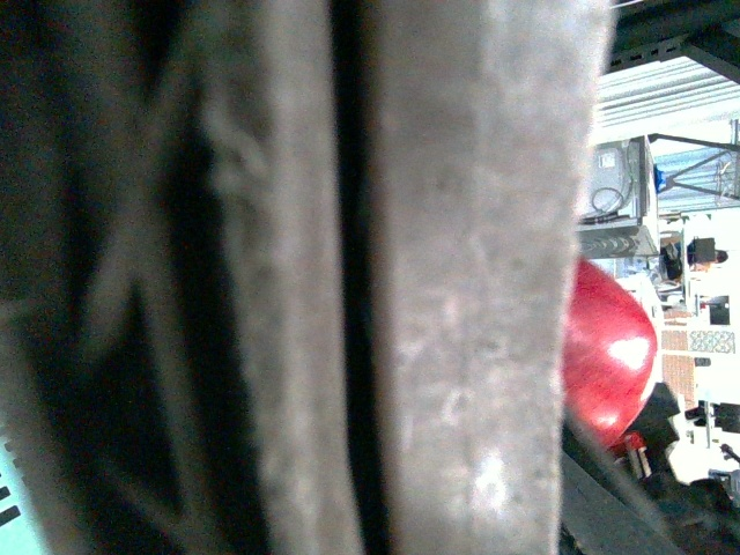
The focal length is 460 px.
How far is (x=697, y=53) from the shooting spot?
57.3 cm

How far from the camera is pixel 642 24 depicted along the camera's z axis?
1.946ft

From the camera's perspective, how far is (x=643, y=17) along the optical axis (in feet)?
1.95
